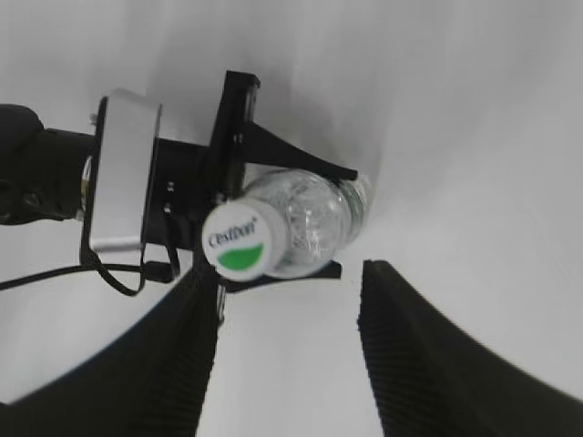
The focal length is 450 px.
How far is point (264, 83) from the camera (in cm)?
35.1
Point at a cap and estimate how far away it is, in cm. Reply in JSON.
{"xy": [239, 243], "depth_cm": 17.2}
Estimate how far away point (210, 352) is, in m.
0.113
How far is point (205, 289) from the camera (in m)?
0.104
